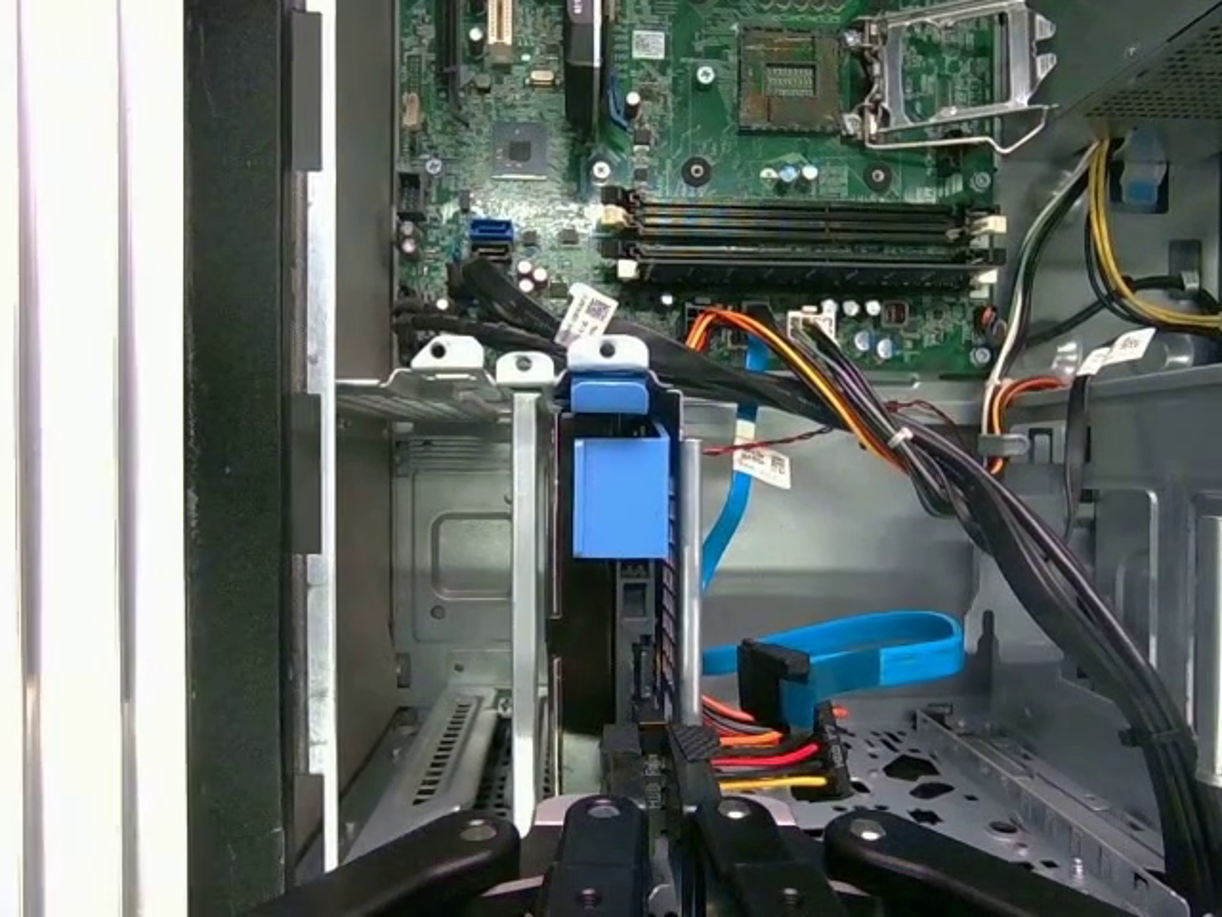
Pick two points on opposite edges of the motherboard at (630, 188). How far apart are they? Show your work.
Actual span: about 24.3 cm
Edges: (396, 188), (991, 188)
Span in pixels = 991 - 396 = 595 px
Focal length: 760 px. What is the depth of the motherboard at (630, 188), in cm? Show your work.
Distance = focal length * actual span / span in pixels = 760 * 24.3 / 595 = 31.0 cm
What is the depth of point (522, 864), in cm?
10.6
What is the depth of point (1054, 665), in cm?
27.7
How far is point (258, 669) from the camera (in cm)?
14.5
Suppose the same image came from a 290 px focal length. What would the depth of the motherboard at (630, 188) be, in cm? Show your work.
Distance = focal length * actual span / span in pixels = 290 * 24.3 / 595 = 11.8 cm
